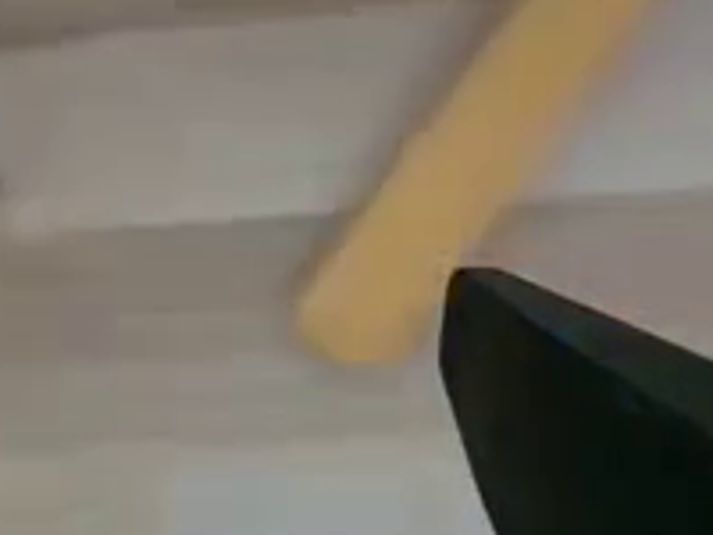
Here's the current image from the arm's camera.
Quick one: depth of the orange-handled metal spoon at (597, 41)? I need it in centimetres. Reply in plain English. The orange-handled metal spoon at (597, 41) sits about 18 centimetres away.
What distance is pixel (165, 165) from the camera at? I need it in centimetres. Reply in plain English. It's 18 centimetres away.
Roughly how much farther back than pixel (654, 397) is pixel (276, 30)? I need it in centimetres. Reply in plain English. Depth difference is 9 centimetres.
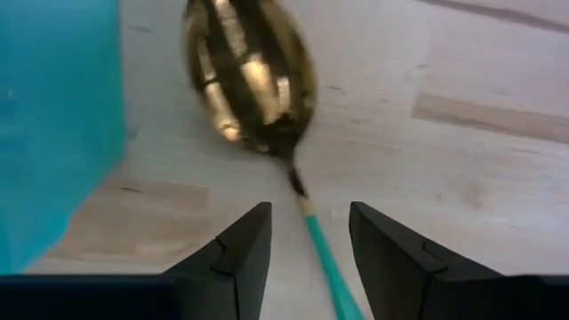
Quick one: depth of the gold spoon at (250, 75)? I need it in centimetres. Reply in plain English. The gold spoon at (250, 75) sits about 9 centimetres away.
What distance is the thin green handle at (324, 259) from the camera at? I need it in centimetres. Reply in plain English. It's 14 centimetres away.
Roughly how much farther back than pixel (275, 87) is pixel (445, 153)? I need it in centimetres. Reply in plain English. Depth difference is 4 centimetres.
